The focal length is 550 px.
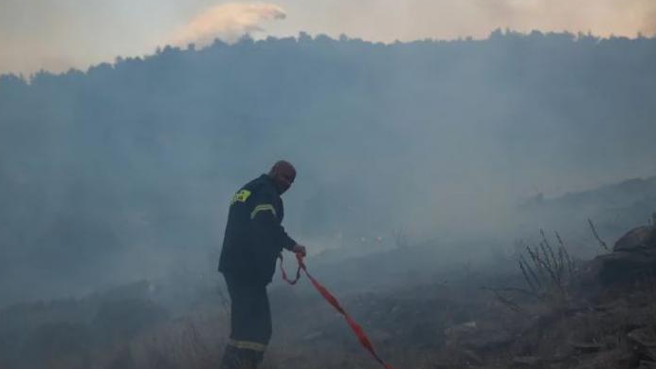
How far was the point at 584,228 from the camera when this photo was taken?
1686 centimetres

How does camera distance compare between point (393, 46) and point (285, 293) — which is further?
point (393, 46)

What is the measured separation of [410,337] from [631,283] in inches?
97.9

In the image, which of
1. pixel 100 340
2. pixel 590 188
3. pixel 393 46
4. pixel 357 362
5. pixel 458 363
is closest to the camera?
pixel 458 363

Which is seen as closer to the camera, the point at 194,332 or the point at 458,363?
the point at 458,363

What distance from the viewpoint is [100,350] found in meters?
9.66

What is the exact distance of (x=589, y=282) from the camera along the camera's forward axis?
6.53m

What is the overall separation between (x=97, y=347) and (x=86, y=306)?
5649 mm

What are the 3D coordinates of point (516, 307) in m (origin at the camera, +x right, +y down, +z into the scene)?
(2.12, 1.39, 6.35)

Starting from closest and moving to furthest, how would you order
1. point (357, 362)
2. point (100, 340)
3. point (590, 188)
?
point (357, 362), point (100, 340), point (590, 188)

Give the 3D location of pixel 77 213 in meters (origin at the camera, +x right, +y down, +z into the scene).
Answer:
(-12.16, 1.43, 26.09)

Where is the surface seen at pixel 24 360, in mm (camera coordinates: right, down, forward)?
(-5628, 3265, 9919)

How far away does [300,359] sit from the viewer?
6.51 meters

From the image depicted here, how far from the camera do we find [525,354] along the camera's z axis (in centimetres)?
497

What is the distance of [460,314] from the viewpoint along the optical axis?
7354 mm

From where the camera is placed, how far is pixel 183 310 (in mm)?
13252

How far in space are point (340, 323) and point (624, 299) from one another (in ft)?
13.0

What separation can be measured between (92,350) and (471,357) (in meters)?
7.54

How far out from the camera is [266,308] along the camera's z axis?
15.7ft

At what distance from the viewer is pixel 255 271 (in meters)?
4.71

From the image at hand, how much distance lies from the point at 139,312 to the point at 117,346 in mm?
2642

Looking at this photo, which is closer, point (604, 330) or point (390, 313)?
point (604, 330)

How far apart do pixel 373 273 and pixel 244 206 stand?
12185 mm
